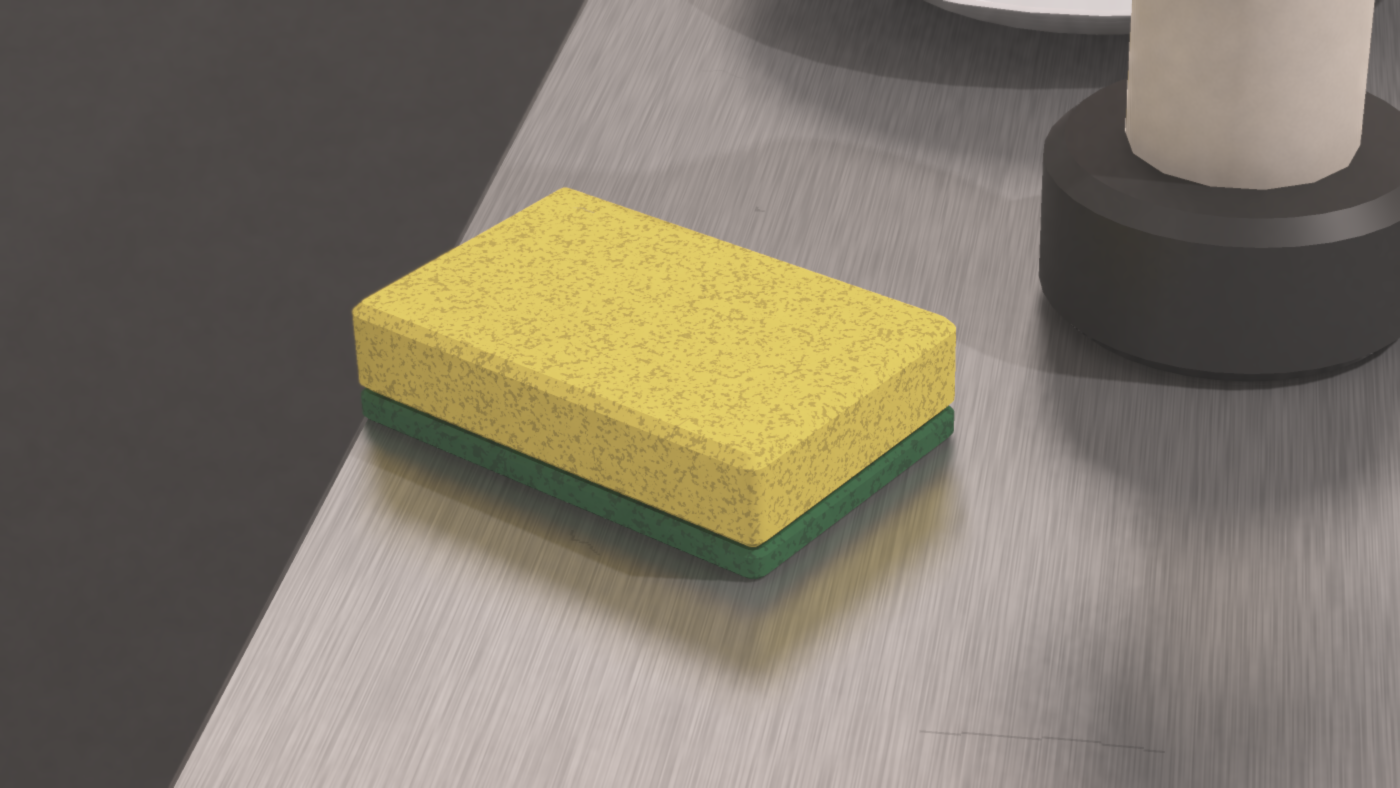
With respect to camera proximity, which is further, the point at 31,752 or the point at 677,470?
the point at 31,752

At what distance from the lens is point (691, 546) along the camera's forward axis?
50.5cm

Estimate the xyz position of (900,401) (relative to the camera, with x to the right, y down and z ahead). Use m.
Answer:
(0.036, 0.001, 0.519)

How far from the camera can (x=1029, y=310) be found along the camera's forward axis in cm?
58.0

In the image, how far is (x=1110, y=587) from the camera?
0.49m

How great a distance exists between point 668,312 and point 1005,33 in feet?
0.65

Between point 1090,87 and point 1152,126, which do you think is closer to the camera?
point 1152,126

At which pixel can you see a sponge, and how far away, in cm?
(659, 377), 51.1 cm

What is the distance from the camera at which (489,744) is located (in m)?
0.46

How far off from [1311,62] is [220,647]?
133.0cm

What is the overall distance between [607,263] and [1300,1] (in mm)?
137

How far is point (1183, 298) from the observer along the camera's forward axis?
54.3 centimetres

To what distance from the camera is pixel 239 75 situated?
2516 millimetres

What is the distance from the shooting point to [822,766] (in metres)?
0.46

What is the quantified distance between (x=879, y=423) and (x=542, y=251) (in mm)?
80

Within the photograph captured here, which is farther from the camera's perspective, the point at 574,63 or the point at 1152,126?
the point at 574,63

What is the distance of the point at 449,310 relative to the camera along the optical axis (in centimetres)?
53.5

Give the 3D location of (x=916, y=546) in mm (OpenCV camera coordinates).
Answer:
(38, 27, 508)
